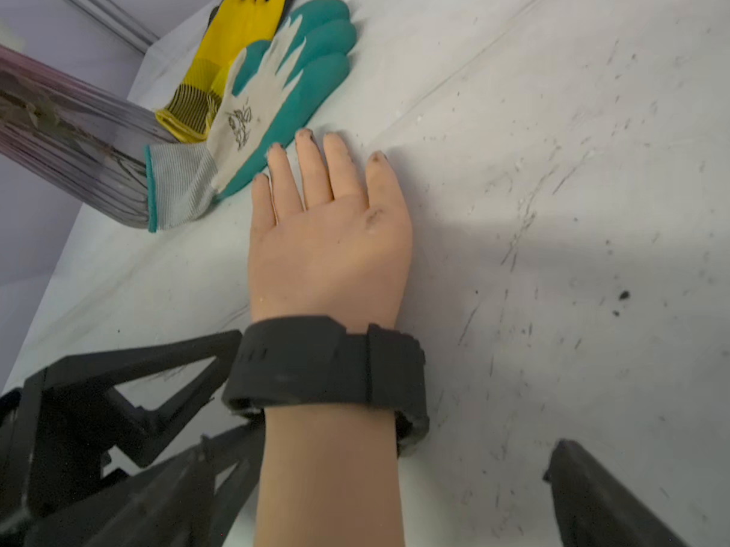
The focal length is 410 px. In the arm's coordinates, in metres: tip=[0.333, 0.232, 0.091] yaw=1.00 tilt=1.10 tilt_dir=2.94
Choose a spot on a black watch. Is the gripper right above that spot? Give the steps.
Black watch: at (302, 361)
Spot straight below the gripper: (499, 473)
Offset right in the image ≈ -0.045 m
Offset up in the image ≈ 0.032 m
Image right, in the arm's axes = (cos(yaw), sin(yaw)) = (cos(1.00), sin(1.00)) = (0.540, 0.841)
Image up, in the arm's axes = (-sin(yaw), cos(yaw)) = (-0.841, 0.540)
Move = offset right × image right + offset up × image up = -0.045 × (0.540, 0.841) + 0.032 × (-0.841, 0.540) = (-0.051, -0.021) m
Goal = tip + move = (0.333, 0.232) + (-0.051, -0.021) = (0.282, 0.211) m
Distance to move = √((-0.051)² + (-0.021)²) = 0.055 m
Lined up (within 0.02 m)? 0.055 ≥ 0.02, so no
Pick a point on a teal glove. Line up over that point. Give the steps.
Teal glove: at (285, 73)
Spot straight below the gripper: (499, 473)
Offset right in the image ≈ -0.116 m
Offset up in the image ≈ 0.243 m
Image right, in the arm's axes = (cos(yaw), sin(yaw)) = (cos(1.00), sin(1.00)) = (0.540, 0.841)
Image up, in the arm's axes = (-sin(yaw), cos(yaw)) = (-0.841, 0.540)
Move = offset right × image right + offset up × image up = -0.116 × (0.540, 0.841) + 0.243 × (-0.841, 0.540) = (-0.267, 0.034) m
Goal = tip + move = (0.333, 0.232) + (-0.267, 0.034) = (0.066, 0.266) m
Distance to move = √((-0.267)² + 0.034²) = 0.269 m
Lined up before the move (within 0.02 m)? 0.269 ≥ 0.02, so no
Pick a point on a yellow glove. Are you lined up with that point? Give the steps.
Yellow glove: at (249, 13)
Spot straight below the gripper: (499, 473)
Offset right in the image ≈ -0.186 m
Offset up in the image ≈ 0.370 m
Image right, in the arm's axes = (cos(yaw), sin(yaw)) = (cos(1.00), sin(1.00)) = (0.540, 0.841)
Image up, in the arm's axes = (-sin(yaw), cos(yaw)) = (-0.841, 0.540)
Move = offset right × image right + offset up × image up = -0.186 × (0.540, 0.841) + 0.370 × (-0.841, 0.540) = (-0.412, 0.043) m
Goal = tip + move = (0.333, 0.232) + (-0.412, 0.043) = (-0.079, 0.275) m
Distance to move = √((-0.412)² + 0.043²) = 0.414 m
Lined up (within 0.02 m)? 0.414 ≥ 0.02, so no
